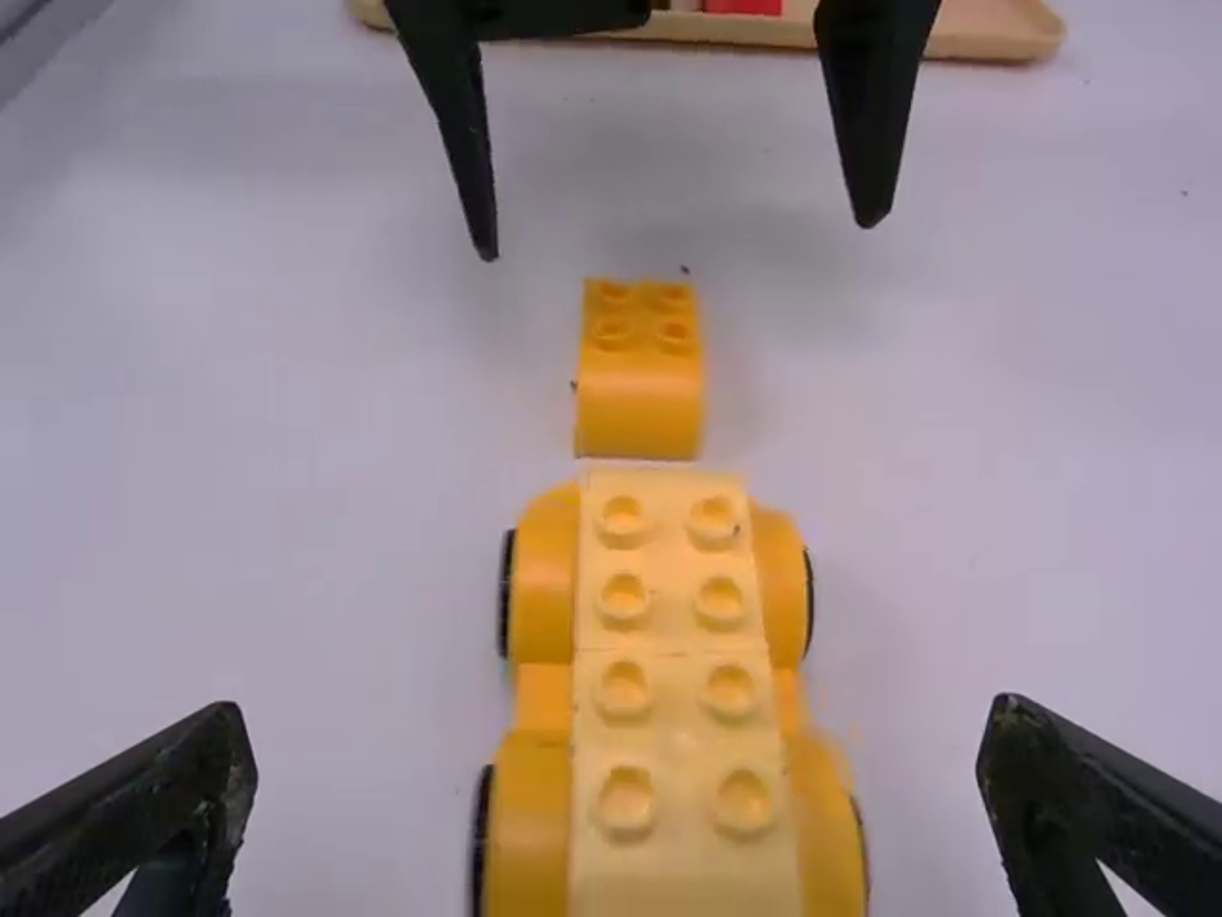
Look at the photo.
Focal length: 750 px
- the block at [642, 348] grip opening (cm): 3.1
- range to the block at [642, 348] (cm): 19.0
